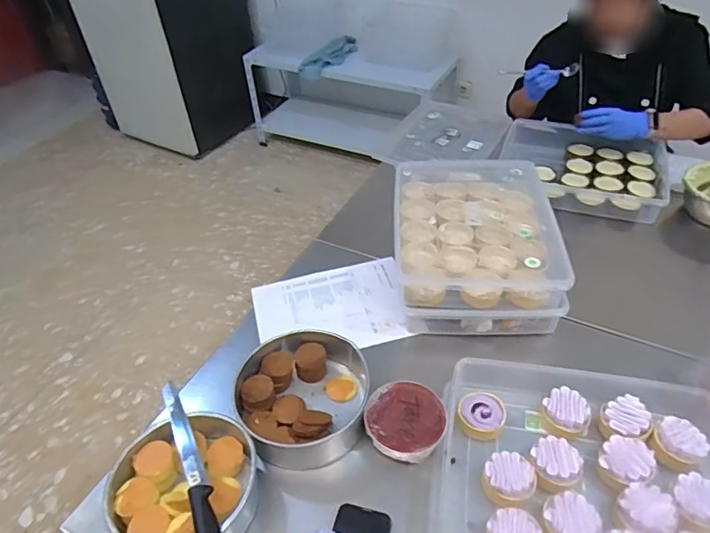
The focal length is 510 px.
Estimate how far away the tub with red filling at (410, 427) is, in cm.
74.9
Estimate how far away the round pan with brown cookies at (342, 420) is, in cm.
79.1
